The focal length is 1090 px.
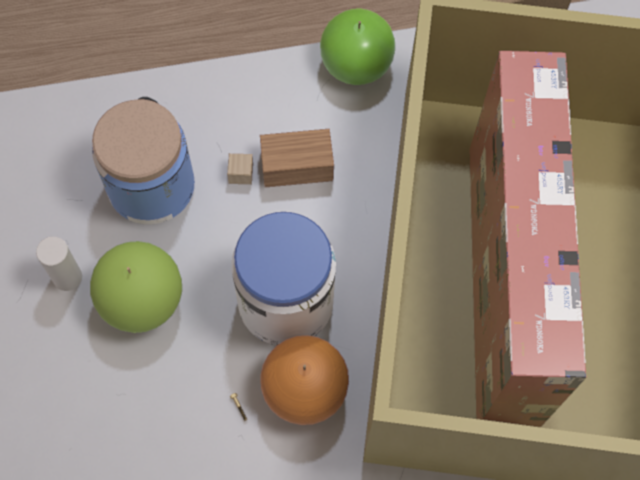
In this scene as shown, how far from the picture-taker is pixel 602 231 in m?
1.053

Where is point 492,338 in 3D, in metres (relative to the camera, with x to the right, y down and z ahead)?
(0.143, 0.082, 0.905)

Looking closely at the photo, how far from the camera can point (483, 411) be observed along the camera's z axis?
94.2 cm

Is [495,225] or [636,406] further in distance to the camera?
[636,406]

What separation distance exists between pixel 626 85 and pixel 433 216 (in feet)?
0.718

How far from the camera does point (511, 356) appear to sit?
0.816 m

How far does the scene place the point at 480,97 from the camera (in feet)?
3.560

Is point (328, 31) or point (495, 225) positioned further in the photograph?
point (328, 31)

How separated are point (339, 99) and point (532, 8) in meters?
0.236

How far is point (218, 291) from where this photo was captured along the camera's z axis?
40.54 inches

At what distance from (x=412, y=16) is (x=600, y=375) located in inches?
42.52

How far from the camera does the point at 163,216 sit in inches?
40.86

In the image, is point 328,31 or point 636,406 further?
point 328,31

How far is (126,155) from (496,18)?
34.7 cm

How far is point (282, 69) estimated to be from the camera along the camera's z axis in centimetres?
112.0

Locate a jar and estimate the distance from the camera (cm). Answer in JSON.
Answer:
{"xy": [143, 161], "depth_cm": 96.3}

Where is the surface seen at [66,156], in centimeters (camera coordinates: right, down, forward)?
(-25.1, -8.3, 108.1)

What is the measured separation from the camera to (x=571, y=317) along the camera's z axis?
32.56 inches
